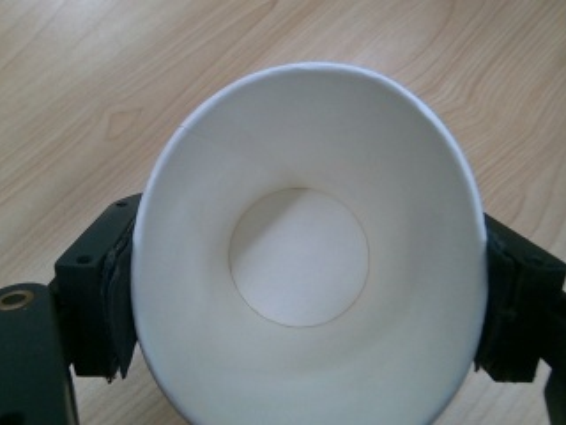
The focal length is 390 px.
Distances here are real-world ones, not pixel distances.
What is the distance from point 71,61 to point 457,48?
192 millimetres

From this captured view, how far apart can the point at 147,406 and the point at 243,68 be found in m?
0.153

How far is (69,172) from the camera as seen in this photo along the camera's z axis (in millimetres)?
160

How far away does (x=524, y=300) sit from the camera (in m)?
0.072

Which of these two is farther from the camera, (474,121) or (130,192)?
(474,121)

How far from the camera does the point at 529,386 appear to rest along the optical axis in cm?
16.1

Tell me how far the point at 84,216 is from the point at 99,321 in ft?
0.341

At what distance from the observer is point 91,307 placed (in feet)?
0.214

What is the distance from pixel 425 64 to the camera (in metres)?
0.198

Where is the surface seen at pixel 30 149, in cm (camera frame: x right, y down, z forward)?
(-11.2, -2.8, 16.0)

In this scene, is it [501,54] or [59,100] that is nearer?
[59,100]

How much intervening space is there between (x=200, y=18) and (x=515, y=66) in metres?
0.161

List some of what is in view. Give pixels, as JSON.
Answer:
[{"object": "cup", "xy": [305, 257]}]

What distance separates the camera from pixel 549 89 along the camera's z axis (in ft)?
0.667

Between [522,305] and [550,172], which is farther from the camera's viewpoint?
[550,172]

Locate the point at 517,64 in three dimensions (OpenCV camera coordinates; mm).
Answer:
(118, -75, 205)

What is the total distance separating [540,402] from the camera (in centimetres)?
15.9

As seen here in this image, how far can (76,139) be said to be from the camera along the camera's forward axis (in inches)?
6.47
